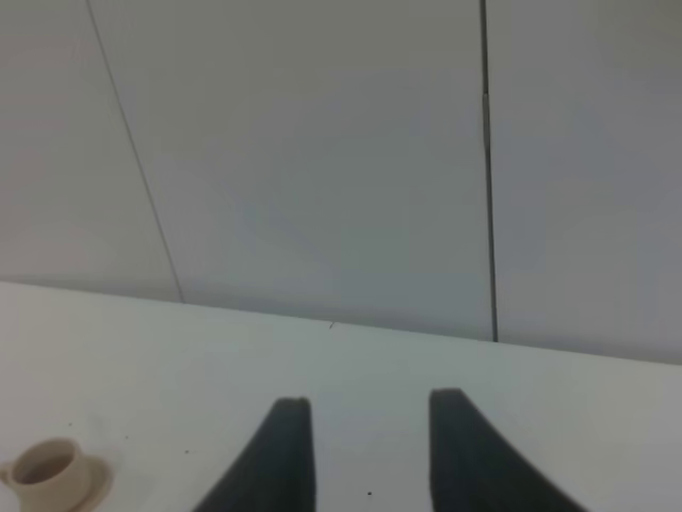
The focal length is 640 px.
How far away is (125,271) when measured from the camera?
819 mm

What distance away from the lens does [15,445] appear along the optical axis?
0.58 metres

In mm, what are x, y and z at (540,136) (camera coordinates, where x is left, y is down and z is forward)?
(-154, -95, 493)

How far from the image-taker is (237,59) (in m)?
0.57

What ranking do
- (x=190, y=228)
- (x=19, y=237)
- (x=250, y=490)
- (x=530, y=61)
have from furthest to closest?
(x=19, y=237) > (x=190, y=228) > (x=530, y=61) > (x=250, y=490)

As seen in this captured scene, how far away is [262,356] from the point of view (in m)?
0.63

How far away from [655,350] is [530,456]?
16.1 centimetres

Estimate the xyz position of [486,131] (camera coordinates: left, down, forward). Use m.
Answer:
(-0.117, -0.102, 0.513)

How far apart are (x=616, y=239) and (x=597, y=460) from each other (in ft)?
0.56

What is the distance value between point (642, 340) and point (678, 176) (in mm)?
158

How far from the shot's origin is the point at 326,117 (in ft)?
1.87

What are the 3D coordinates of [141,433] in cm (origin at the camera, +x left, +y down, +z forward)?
(17.3, 15.2, 56.6)

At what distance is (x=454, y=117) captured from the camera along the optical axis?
0.52 meters

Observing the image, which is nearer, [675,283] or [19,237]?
[675,283]

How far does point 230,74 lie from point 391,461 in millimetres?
364

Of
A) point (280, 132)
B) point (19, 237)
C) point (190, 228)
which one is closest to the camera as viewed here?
point (280, 132)

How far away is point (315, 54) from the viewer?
0.54 meters

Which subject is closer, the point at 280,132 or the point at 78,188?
the point at 280,132

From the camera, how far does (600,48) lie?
0.44m

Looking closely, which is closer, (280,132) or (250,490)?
(250,490)

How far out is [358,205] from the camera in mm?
609

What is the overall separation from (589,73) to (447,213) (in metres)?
0.17

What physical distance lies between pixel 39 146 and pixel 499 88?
541 mm
